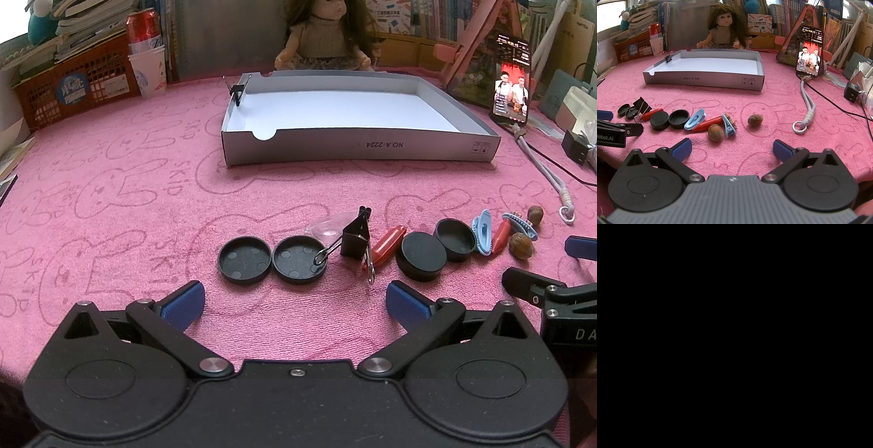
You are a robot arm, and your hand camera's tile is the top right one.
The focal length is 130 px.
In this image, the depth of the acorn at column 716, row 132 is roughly 15.7 cm.
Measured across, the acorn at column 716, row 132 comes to 2.2 cm.
